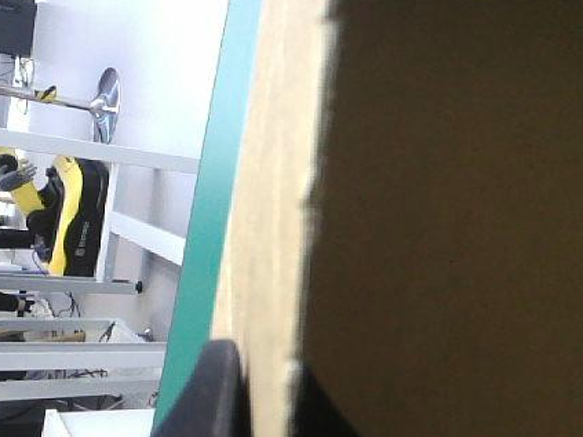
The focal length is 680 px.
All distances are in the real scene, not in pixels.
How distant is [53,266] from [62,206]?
32.3 cm

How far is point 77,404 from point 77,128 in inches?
80.96

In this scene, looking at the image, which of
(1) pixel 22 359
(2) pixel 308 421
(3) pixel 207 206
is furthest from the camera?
(1) pixel 22 359

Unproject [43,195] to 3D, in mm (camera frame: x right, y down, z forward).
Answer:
(-1329, -126, 3580)

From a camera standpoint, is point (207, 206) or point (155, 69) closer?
point (207, 206)

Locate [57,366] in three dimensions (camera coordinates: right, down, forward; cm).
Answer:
(-66.7, 42.1, 191.3)

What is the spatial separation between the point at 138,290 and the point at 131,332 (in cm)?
34.0

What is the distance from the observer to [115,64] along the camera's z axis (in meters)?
3.518

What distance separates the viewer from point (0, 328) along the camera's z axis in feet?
9.275

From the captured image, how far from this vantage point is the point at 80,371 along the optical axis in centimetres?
238.7

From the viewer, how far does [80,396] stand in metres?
2.356

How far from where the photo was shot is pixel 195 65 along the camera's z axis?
8.748 feet

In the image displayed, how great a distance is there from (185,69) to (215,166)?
2.296 m

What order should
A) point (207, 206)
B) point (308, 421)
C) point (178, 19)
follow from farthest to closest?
point (178, 19) → point (207, 206) → point (308, 421)

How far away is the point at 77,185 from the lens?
3.432m

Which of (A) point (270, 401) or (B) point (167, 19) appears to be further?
(B) point (167, 19)

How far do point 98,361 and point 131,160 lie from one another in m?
0.607

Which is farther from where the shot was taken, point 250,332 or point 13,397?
point 13,397

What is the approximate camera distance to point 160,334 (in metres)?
2.876

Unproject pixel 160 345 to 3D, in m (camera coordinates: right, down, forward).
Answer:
(-0.429, 0.417, 2.217)

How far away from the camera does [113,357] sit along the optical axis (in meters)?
2.036

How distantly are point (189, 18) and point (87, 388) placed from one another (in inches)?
59.34

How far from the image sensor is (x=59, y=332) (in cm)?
310.3
